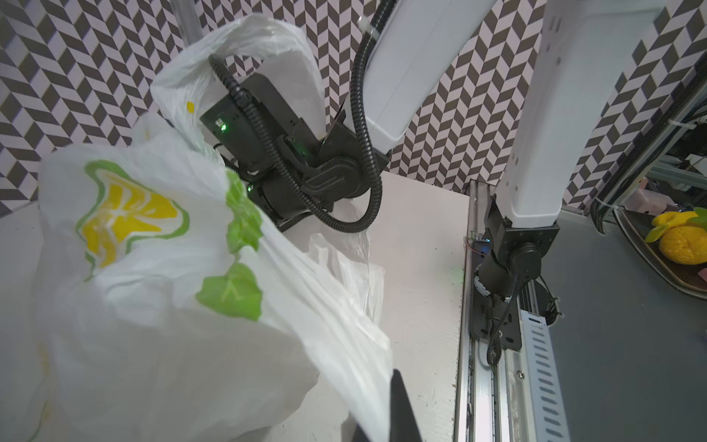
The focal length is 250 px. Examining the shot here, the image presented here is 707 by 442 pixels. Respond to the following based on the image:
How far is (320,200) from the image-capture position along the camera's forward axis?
251 mm

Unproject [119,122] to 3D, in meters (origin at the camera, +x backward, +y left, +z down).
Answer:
(-0.487, 0.512, -0.215)

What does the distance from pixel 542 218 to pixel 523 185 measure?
0.048 meters

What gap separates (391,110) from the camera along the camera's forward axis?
0.219 metres

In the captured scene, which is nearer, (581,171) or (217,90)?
(217,90)

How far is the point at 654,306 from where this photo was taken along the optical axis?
426 mm

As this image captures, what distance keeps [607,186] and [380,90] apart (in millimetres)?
600

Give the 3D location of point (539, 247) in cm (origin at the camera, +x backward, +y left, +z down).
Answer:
(-30.4, -19.8, 0.9)

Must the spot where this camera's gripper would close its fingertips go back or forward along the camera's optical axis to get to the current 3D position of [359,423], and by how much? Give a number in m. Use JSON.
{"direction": "back", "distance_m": 0.027}

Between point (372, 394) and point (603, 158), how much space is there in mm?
681

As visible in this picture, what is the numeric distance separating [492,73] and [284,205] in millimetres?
491

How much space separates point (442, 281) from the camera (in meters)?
0.410

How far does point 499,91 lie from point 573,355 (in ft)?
1.549

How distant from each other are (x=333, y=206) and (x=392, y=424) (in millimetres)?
219

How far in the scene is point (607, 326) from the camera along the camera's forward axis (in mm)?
388

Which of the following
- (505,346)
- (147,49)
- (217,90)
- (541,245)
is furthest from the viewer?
(147,49)

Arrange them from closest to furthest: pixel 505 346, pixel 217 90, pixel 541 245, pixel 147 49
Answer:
pixel 217 90
pixel 541 245
pixel 505 346
pixel 147 49

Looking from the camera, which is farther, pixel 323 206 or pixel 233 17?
pixel 233 17

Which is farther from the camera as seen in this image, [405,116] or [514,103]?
[514,103]

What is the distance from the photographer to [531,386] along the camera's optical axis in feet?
1.034

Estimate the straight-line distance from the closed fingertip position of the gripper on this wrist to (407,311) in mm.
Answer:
280

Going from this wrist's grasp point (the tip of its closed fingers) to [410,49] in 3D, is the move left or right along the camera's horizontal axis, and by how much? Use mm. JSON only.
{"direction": "right", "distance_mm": 26}

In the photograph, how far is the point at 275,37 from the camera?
22.1 cm

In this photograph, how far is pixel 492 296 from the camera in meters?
0.387

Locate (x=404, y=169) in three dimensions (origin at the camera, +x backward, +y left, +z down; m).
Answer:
(-0.677, -0.075, -0.179)

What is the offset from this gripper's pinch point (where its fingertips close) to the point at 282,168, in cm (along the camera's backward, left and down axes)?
(-13.6, 8.8, -11.2)

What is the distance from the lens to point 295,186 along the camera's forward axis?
0.241 m
